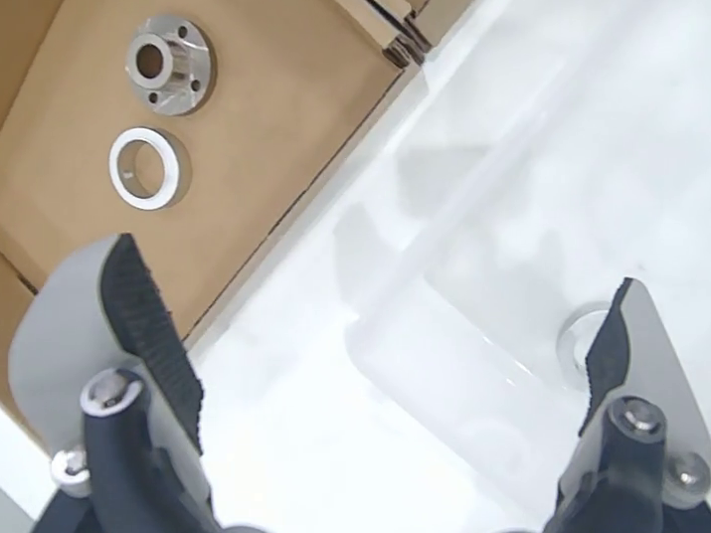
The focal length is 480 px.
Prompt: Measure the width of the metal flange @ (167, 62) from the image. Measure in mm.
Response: approx. 48 millimetres

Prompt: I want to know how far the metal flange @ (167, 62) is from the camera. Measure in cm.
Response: approx. 25.3 centimetres

